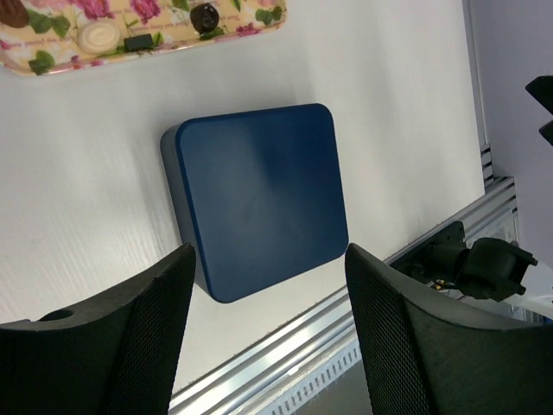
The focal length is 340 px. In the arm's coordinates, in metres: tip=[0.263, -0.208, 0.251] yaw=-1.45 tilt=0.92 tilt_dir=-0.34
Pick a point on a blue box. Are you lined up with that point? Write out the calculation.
Blue box: at (254, 176)
Going straight down, the gripper lands at: (156, 210)
Error right in the image ~ 0.082 m
Error up in the image ~ 0.035 m
Image right, in the arm's axes = (cos(yaw), sin(yaw)) = (cos(-1.45), sin(-1.45)) = (0.121, -0.993)
Image up, in the arm's axes = (-sin(yaw), cos(yaw)) = (0.993, 0.121)
Move = error right * image right + error up * image up = 0.082 * (0.121, -0.993) + 0.035 * (0.993, 0.121) = (0.045, -0.077) m
Target = tip + move = (0.263, -0.208) + (0.045, -0.077) = (0.308, -0.285) m
Length of the move = sqrt(0.045**2 + (-0.077)**2) = 0.089 m
Lined up (within 0.02 m)? 0.089 >= 0.02, so no
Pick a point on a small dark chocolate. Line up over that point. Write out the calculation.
Small dark chocolate: at (204, 16)
Going straight down, the gripper lands at: (156, 210)
Error right in the image ~ 0.047 m
Error up in the image ~ 0.200 m
Image right, in the arm's axes = (cos(yaw), sin(yaw)) = (cos(-1.45), sin(-1.45)) = (0.121, -0.993)
Image up, in the arm's axes = (-sin(yaw), cos(yaw)) = (0.993, 0.121)
Move = error right * image right + error up * image up = 0.047 * (0.121, -0.993) + 0.200 * (0.993, 0.121) = (0.204, -0.022) m
Target = tip + move = (0.263, -0.208) + (0.204, -0.022) = (0.467, -0.230) m
Length of the move = sqrt(0.204**2 + (-0.022)**2) = 0.205 m
Already lined up (within 0.02 m)? 0.205 >= 0.02, so no
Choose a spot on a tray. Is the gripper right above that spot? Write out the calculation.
Tray: at (43, 47)
Going straight down, the gripper lands at: (156, 210)
Error right in the image ~ -0.093 m
Error up in the image ~ 0.146 m
Image right, in the arm's axes = (cos(yaw), sin(yaw)) = (cos(-1.45), sin(-1.45)) = (0.121, -0.993)
Image up, in the arm's axes = (-sin(yaw), cos(yaw)) = (0.993, 0.121)
Move = error right * image right + error up * image up = -0.093 * (0.121, -0.993) + 0.146 * (0.993, 0.121) = (0.134, 0.110) m
Target = tip + move = (0.263, -0.208) + (0.134, 0.110) = (0.397, -0.098) m
Length of the move = sqrt(0.134**2 + 0.110**2) = 0.173 m
Lined up (within 0.02 m)? 0.173 >= 0.02, so no
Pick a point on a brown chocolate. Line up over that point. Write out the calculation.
Brown chocolate: at (18, 17)
Going straight down, the gripper lands at: (156, 210)
Error right in the image ~ -0.107 m
Error up in the image ~ 0.163 m
Image right, in the arm's axes = (cos(yaw), sin(yaw)) = (cos(-1.45), sin(-1.45)) = (0.121, -0.993)
Image up, in the arm's axes = (-sin(yaw), cos(yaw)) = (0.993, 0.121)
Move = error right * image right + error up * image up = -0.107 * (0.121, -0.993) + 0.163 * (0.993, 0.121) = (0.149, 0.126) m
Target = tip + move = (0.263, -0.208) + (0.149, 0.126) = (0.412, -0.082) m
Length of the move = sqrt(0.149**2 + 0.126**2) = 0.195 m
Already lined up (within 0.02 m)? 0.195 >= 0.02, so no
